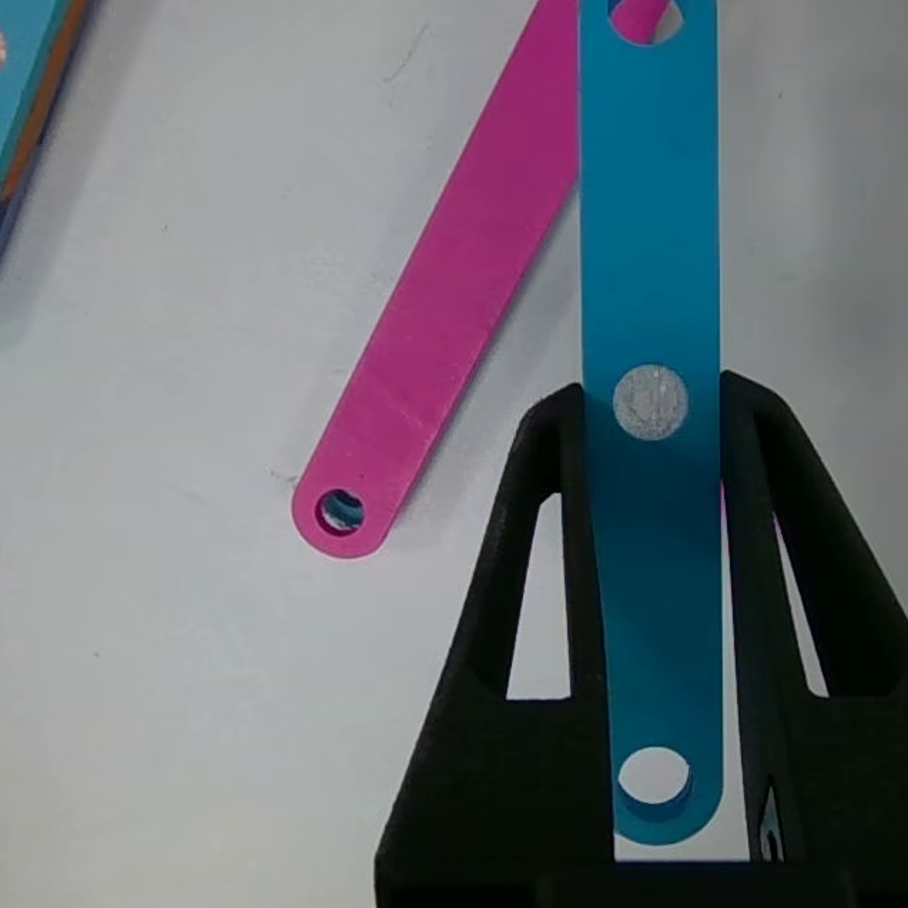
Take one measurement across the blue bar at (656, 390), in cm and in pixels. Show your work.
Physical span ≈ 1.8 cm
Opposite edges: (585, 393), (719, 388)
Span in the image = √((719 − 585)² + (393 − 388)²) = 134 px
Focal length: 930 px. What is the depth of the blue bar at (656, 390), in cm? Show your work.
Distance from the camera = focal length × physical span ÷ span in the image = 930 × 1.8 ÷ 134 = 12.5 cm
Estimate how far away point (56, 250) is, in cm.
18.1
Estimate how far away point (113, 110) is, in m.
0.17
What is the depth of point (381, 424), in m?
0.18
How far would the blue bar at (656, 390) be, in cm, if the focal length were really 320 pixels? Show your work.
Distance from the camera = focal length × physical span ÷ span in the image = 320 × 1.8 ÷ 134 = 4.3 cm
